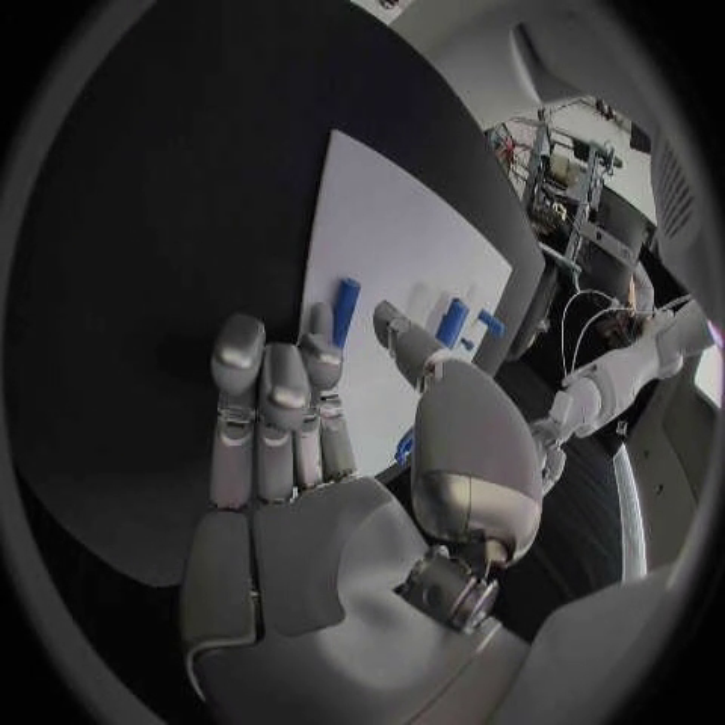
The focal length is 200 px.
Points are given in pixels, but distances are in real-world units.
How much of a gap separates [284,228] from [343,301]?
0.169 feet

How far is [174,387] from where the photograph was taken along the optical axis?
10.7 cm

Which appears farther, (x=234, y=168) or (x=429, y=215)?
(x=429, y=215)

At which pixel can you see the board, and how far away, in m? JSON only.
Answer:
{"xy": [379, 212], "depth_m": 0.125}

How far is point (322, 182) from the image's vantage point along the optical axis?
0.318 feet

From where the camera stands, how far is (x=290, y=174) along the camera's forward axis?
8.9 centimetres

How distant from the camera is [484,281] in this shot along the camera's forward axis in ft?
0.833

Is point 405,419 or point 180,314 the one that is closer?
point 180,314

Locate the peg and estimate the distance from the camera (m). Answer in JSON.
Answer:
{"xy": [345, 310], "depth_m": 0.132}

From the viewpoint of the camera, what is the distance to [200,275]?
0.292 ft

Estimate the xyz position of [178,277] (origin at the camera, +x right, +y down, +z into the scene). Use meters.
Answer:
(-0.098, -0.037, 0.082)

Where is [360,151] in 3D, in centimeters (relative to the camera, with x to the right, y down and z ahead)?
(0.2, -10.1, 9.7)

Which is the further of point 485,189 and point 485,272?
point 485,272

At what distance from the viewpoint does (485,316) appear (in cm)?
27.0

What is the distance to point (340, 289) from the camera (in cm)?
12.9

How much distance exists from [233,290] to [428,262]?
6.33 inches

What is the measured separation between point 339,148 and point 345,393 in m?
0.165

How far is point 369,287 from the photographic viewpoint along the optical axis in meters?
0.152

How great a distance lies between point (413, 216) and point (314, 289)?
0.090 meters
